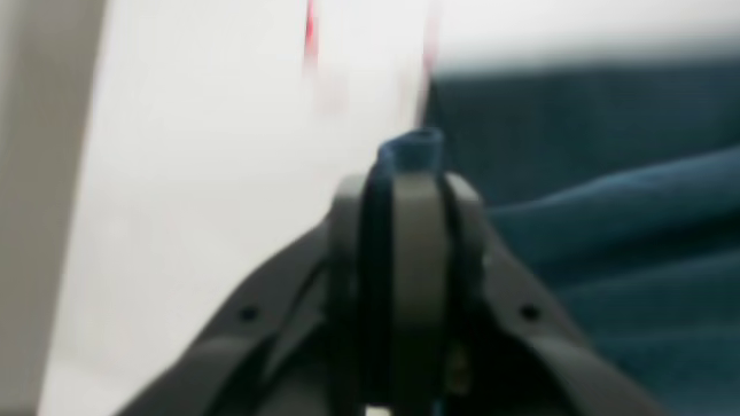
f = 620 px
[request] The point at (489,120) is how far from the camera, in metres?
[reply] 0.357m
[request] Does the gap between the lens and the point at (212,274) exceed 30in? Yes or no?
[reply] No
